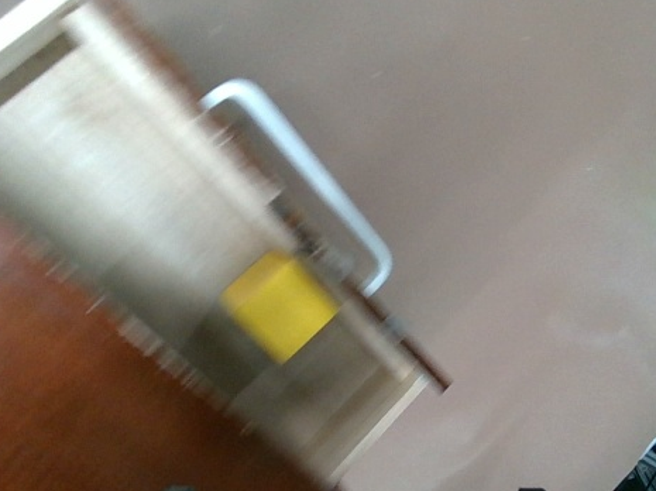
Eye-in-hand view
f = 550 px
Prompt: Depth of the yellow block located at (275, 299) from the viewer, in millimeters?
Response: 354 mm

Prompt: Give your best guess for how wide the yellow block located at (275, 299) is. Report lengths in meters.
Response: 0.065 m

